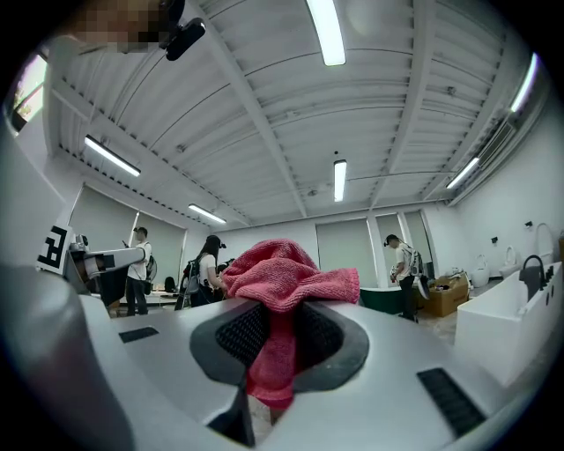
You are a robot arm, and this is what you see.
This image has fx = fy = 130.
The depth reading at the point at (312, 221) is 3.9 meters.
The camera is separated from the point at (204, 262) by 1.3 meters.
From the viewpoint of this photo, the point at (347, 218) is 3.6 meters away.
